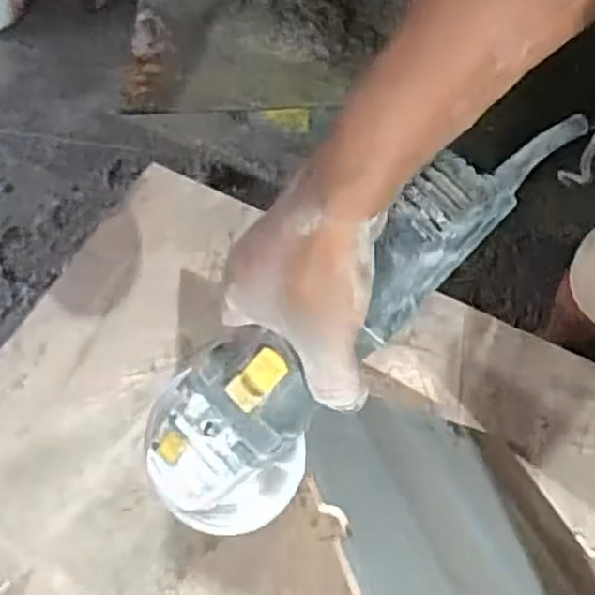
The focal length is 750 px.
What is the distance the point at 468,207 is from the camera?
0.388 m

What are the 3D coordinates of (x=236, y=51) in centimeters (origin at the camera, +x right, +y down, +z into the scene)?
(-8.6, -34.9, 102.5)

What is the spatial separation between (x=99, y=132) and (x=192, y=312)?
0.657 m

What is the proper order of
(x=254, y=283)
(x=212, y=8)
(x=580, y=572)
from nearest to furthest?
(x=254, y=283)
(x=580, y=572)
(x=212, y=8)

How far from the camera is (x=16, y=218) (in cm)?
132.8

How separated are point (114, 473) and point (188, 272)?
0.236 m

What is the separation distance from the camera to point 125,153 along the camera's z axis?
1361 mm

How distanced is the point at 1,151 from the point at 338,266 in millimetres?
1215

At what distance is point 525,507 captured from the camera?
0.694 m

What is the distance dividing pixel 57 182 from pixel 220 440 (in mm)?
1060

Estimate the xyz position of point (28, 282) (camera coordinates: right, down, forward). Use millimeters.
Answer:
(-461, -30, 1288)

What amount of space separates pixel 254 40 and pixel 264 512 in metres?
0.736

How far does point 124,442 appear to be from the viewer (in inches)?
30.99

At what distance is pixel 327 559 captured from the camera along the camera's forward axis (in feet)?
2.425

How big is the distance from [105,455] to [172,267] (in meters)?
0.227

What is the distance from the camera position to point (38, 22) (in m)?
1.563

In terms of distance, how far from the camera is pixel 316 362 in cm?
37.7

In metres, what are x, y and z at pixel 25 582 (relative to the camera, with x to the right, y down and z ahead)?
(-0.254, 0.263, 0.734)

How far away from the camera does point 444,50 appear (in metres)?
0.305

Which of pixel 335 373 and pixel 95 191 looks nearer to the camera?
pixel 335 373

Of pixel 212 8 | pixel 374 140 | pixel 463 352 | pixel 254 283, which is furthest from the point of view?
pixel 212 8

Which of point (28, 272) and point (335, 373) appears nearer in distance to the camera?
point (335, 373)

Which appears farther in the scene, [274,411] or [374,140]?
[274,411]
